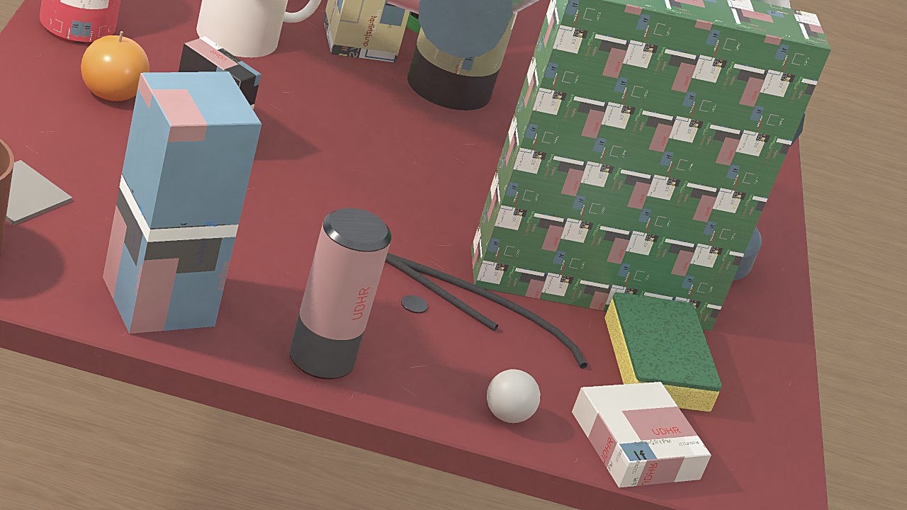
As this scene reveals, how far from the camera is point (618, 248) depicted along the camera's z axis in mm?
1577

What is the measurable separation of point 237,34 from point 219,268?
44.0 cm

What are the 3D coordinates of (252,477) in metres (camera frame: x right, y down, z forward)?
(-0.271, 0.301, 2.477)

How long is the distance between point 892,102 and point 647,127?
2553 millimetres

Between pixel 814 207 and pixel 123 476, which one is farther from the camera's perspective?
pixel 814 207

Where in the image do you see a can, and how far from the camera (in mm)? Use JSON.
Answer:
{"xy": [339, 292], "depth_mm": 1388}

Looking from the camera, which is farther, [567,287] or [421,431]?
[567,287]

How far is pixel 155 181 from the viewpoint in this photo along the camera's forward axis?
1.352 metres

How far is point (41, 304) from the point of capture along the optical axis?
56.16 inches

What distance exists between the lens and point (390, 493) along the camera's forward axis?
252.2cm

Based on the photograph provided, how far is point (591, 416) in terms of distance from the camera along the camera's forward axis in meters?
1.459

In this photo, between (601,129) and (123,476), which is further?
(123,476)

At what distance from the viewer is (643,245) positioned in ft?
5.171

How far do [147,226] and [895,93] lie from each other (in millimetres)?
2872

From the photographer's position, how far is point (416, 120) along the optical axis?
70.92 inches

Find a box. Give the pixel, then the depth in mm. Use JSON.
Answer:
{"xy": [640, 434], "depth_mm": 1441}

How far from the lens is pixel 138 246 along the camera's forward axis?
54.85 inches

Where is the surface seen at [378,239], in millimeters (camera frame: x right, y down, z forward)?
(-57, -12, 1377)

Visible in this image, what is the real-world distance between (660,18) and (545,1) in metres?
0.653
